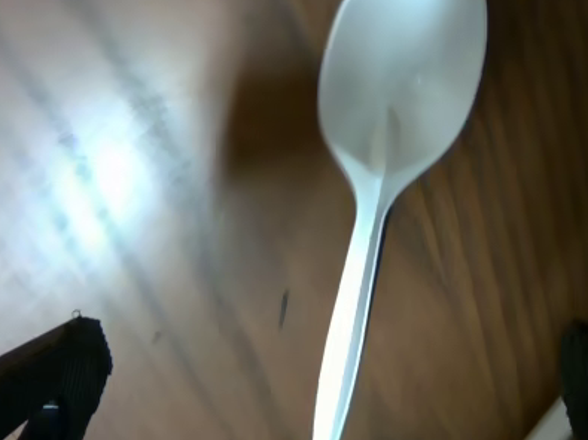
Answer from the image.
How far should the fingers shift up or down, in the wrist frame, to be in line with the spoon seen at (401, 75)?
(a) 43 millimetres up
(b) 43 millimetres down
a
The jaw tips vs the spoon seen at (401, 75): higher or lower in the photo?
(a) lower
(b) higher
a
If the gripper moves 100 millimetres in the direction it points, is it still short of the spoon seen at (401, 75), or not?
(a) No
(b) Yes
a
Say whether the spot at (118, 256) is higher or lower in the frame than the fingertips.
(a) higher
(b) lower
a
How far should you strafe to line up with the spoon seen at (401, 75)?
19 millimetres right
